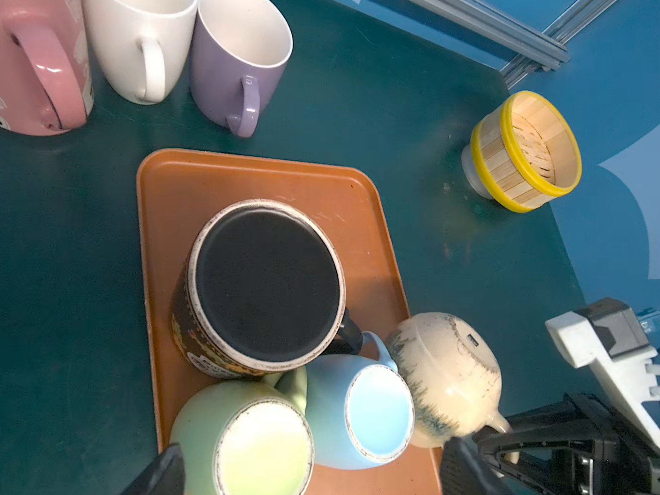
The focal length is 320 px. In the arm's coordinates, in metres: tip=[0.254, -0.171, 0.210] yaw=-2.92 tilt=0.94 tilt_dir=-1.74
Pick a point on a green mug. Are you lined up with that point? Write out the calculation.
Green mug: pixel (252, 450)
Where the gripper would land if lowered vertically: (225, 425)
Offset right in the picture: about 0.015 m
Offset up in the picture: about -0.012 m
Picture right, in the arm's axes = (cos(yaw), sin(yaw)) = (cos(-2.92), sin(-2.92)) = (-0.976, -0.220)
Picture up, in the arm's axes = (-sin(yaw), cos(yaw)) = (0.220, -0.976)
Move = offset right * picture right + offset up * picture up = 0.015 * (-0.976, -0.220) + (-0.012) * (0.220, -0.976) = (-0.017, 0.008) m
New position = tip + move = (0.254, -0.171) + (-0.017, 0.008) = (0.237, -0.163) m
Length of the move = sqrt((-0.017)^2 + 0.008^2) = 0.019 m
Lined up (within 0.02 m)? 0.019 < 0.02, so yes
